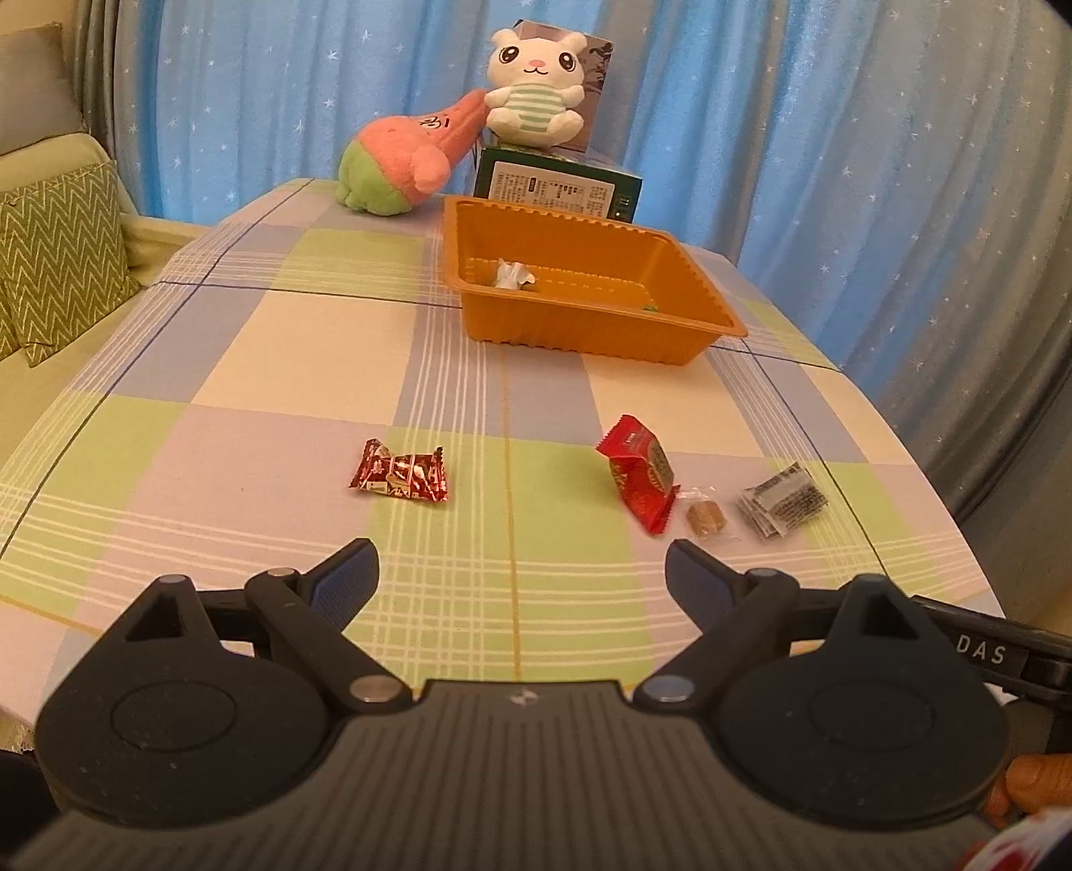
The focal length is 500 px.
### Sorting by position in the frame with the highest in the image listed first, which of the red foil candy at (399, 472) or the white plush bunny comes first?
The white plush bunny.

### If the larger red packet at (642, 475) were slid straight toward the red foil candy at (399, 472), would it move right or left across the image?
Left.

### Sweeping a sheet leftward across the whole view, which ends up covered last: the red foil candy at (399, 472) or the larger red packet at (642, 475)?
The red foil candy.

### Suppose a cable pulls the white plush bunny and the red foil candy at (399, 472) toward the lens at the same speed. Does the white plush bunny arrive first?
No.

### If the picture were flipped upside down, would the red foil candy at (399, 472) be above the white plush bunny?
Yes.

